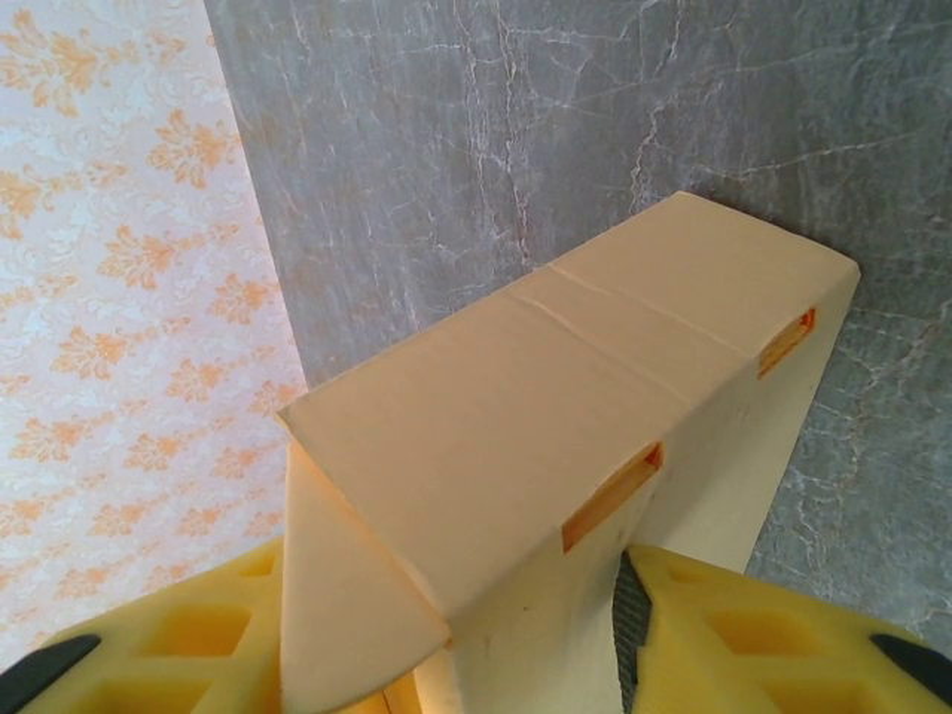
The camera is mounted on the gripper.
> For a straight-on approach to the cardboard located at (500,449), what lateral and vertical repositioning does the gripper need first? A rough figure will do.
right: 0 inches / up: 1 inch
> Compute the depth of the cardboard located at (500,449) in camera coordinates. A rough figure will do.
approx. 3 inches
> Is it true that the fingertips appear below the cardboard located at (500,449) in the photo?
yes
